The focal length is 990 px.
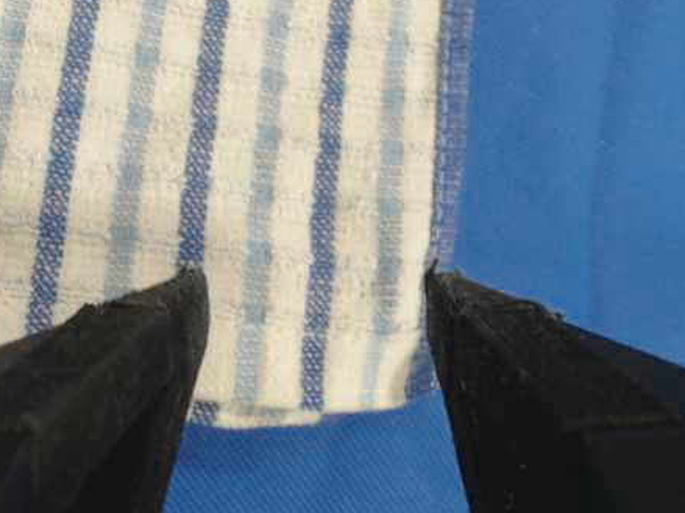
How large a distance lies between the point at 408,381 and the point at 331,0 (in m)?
0.08

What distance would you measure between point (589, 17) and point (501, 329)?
0.13 m

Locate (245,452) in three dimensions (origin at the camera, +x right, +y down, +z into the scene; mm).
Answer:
(-19, 38, 193)

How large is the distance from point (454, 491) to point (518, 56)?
9.6cm

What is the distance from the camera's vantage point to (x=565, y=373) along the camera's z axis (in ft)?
0.36

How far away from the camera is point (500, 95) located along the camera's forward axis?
0.22 metres

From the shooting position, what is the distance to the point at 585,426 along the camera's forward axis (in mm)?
95

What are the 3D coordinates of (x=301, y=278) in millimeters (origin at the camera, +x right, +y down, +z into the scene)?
(-8, 4, 199)

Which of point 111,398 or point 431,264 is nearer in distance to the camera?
point 111,398

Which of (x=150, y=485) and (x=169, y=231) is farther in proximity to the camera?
(x=169, y=231)

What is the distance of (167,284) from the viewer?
5.93 inches

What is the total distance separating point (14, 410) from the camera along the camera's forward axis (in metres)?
0.10

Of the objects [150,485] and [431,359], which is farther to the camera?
[431,359]

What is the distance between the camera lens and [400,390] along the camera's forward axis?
0.659 feet

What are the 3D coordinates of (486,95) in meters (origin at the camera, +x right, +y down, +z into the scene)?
(0.032, -0.035, 0.219)

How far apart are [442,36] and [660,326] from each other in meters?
0.08

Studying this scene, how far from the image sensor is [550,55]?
0.23 m

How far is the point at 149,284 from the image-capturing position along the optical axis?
19.0 centimetres

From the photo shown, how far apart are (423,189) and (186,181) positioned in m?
0.05

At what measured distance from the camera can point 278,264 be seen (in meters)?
0.20

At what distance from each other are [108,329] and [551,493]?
58mm
